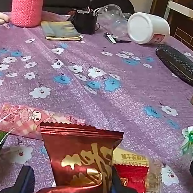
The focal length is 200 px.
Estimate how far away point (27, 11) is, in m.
0.425
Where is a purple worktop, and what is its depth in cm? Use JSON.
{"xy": [5, 82], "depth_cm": 25.4}
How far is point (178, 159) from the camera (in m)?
0.197
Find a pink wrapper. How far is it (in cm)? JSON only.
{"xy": [21, 119], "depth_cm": 19.0}
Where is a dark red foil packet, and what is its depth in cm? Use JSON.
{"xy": [83, 160], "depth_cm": 10.5}
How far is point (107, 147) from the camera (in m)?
0.111
